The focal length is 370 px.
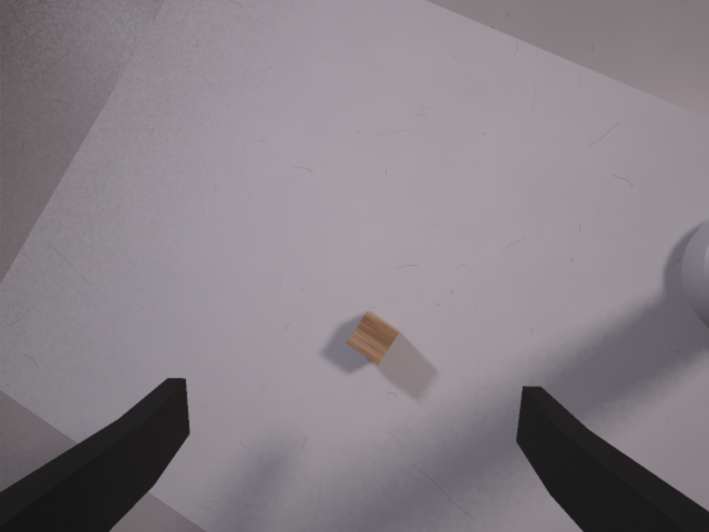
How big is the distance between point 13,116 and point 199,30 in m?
0.166

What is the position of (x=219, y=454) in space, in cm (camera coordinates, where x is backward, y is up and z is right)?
(-25.5, -13.0, -9.3)

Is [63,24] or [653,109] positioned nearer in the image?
[653,109]

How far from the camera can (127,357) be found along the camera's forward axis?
10.53 inches

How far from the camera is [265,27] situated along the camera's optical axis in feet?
0.923

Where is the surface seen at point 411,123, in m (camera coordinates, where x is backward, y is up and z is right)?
(-0.263, 0.101, 0.041)

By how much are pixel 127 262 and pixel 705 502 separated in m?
0.411

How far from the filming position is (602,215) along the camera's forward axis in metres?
0.245

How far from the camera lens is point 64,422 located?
268 millimetres

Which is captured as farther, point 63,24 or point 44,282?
point 63,24

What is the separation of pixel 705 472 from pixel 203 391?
324 mm

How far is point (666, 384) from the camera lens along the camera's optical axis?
0.231 m

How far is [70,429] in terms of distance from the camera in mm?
267

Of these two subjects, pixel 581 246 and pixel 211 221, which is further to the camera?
pixel 211 221

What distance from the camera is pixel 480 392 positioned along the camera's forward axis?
242 mm

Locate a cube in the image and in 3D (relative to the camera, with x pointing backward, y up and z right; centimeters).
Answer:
(372,337), at (-22.8, -4.4, 1.1)

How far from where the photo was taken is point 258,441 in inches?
9.95

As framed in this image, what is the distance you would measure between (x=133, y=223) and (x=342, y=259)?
161 mm
